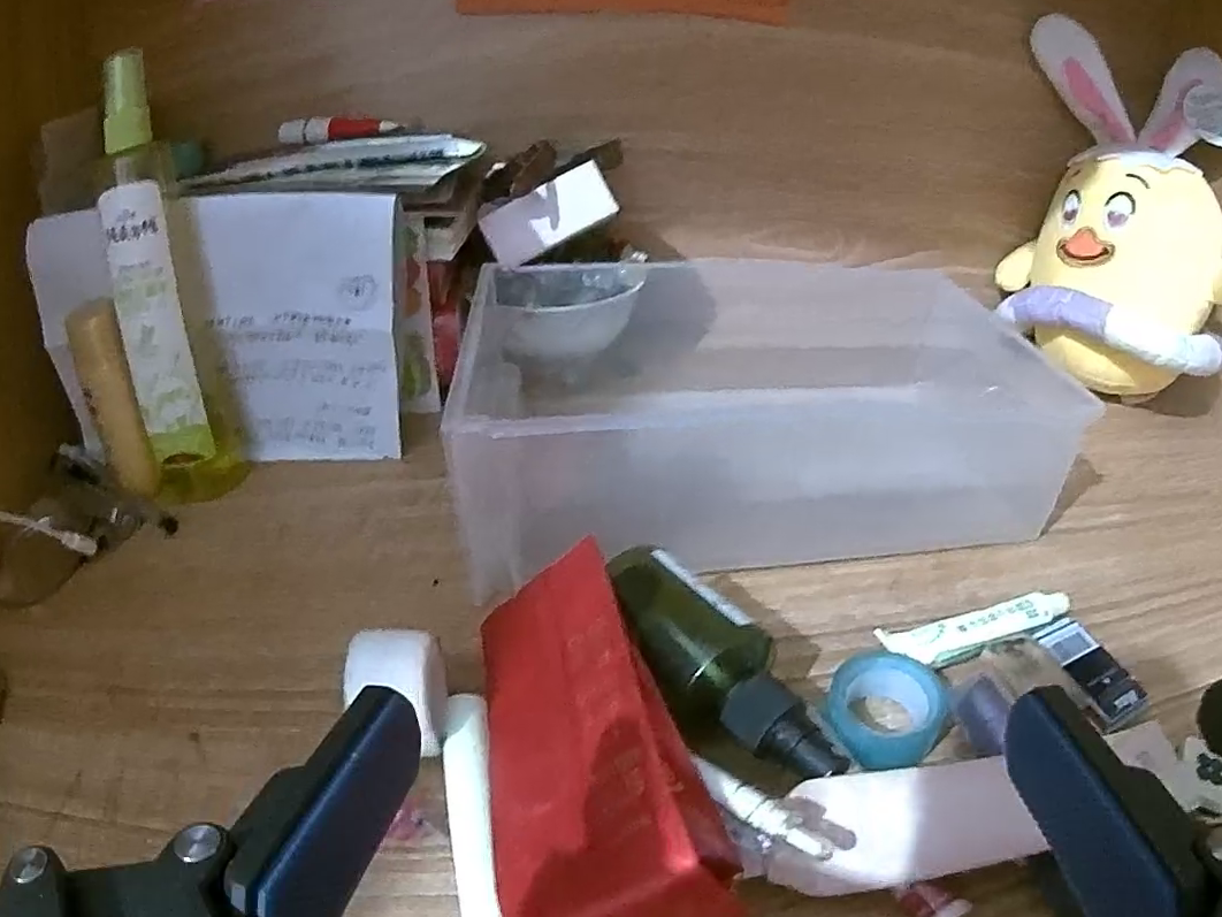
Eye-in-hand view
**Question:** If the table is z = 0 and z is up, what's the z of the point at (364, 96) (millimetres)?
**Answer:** 168 mm.

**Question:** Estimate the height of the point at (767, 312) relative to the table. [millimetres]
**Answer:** 49 mm.

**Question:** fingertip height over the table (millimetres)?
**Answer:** 84 mm.

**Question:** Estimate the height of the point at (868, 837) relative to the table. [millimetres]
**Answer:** 24 mm.

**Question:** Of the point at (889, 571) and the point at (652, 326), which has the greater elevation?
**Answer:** The point at (652, 326).

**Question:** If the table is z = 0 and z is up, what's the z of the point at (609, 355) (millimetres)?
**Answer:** 25 mm.

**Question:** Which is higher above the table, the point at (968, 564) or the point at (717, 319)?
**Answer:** The point at (717, 319).

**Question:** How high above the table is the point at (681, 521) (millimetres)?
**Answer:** 30 mm.

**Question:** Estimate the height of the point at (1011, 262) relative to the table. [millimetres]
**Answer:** 60 mm.

